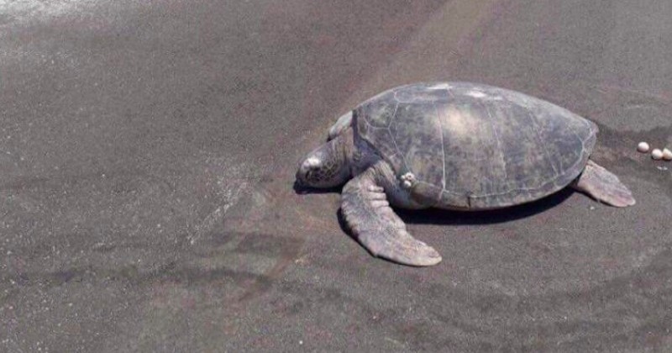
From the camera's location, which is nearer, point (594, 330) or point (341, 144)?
point (594, 330)

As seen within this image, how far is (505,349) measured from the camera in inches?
131

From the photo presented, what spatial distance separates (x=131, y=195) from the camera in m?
4.34

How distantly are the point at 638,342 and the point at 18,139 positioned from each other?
4971mm

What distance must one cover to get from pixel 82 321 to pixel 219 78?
2.92 m

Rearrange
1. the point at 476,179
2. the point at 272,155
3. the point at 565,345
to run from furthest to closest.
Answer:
the point at 272,155, the point at 476,179, the point at 565,345

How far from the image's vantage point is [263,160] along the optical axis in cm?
473

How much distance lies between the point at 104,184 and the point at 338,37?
3.09 metres

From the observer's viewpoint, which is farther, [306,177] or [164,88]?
[164,88]

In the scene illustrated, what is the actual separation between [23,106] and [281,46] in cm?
261

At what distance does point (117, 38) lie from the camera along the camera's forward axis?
6.15 metres

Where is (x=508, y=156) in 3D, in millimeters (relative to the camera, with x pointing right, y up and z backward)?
(1270, 145, -4090)

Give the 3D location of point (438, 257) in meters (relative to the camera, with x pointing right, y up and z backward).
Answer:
(0.71, -0.56, -3.84)

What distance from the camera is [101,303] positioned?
3.56 metres

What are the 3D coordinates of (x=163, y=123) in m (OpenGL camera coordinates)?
(-1.57, 0.48, -5.05)

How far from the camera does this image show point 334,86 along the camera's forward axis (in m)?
5.56

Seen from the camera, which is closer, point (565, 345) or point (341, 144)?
point (565, 345)

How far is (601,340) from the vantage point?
337cm

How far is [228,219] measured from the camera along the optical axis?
4.17m

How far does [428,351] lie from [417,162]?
1373 millimetres

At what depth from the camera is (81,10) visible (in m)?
6.60

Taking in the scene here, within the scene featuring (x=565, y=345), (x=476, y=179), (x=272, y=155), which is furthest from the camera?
(x=272, y=155)

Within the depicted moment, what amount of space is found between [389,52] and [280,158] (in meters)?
2.07
